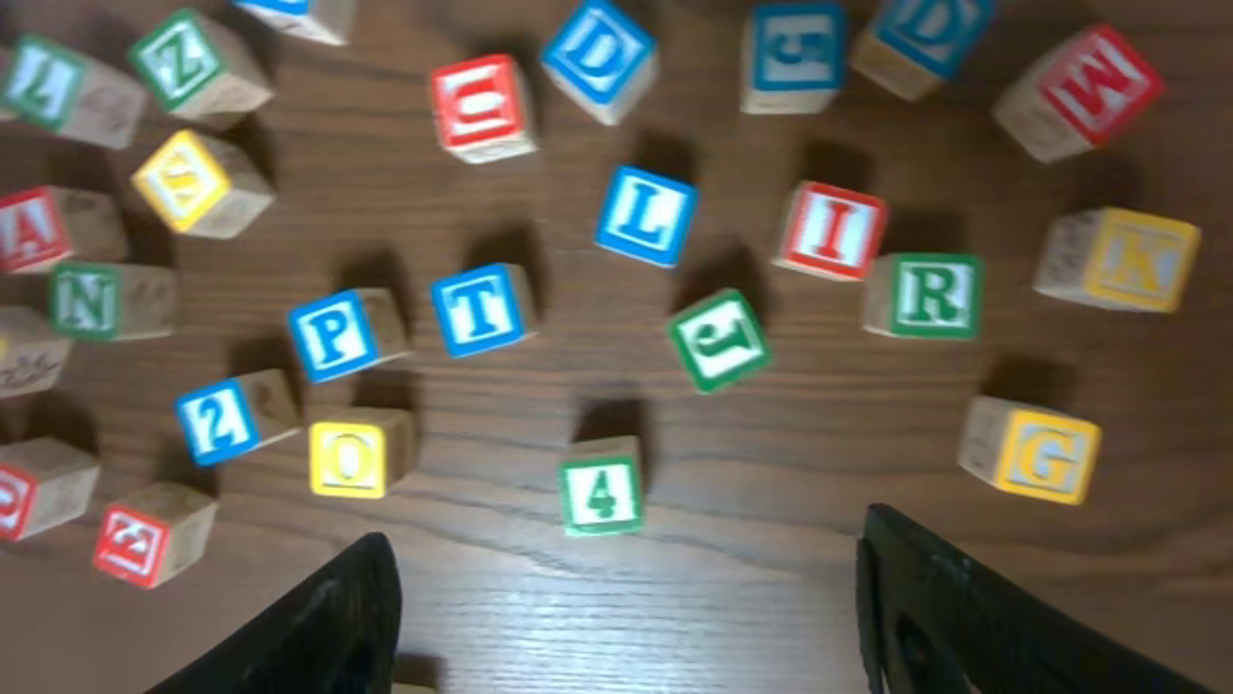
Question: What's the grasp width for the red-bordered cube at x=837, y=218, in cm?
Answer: 3.3 centimetres.

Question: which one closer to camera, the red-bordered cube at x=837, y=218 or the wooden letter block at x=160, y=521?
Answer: The red-bordered cube.

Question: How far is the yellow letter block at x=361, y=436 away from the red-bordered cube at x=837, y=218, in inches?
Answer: 7.8 inches.

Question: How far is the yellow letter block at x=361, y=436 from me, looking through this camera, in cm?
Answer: 24.6 centimetres.

